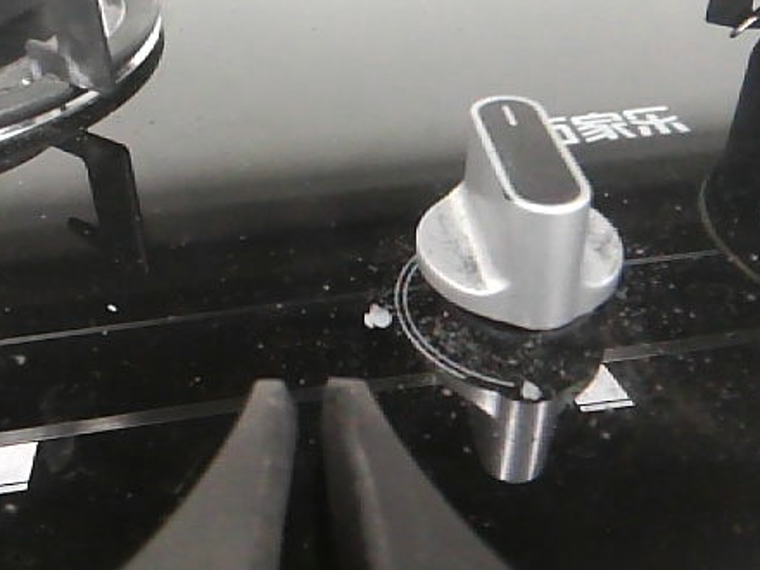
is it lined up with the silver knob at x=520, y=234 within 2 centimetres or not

no

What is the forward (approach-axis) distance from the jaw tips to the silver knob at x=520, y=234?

approximately 5.0 centimetres

